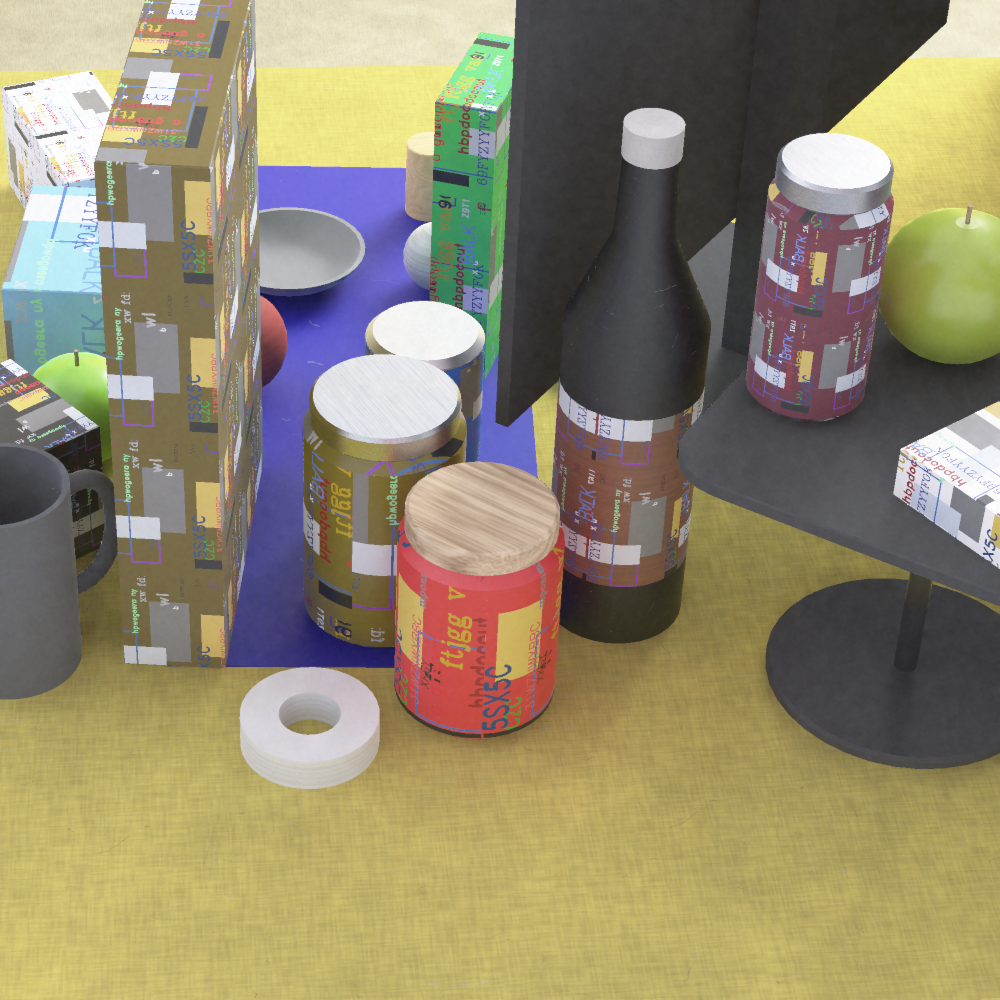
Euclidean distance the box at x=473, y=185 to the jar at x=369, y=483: 1ft.
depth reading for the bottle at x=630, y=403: 4ft.
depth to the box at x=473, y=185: 5ft.
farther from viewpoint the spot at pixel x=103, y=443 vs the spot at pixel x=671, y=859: The spot at pixel x=103, y=443.
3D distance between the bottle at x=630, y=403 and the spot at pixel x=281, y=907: 1ft.
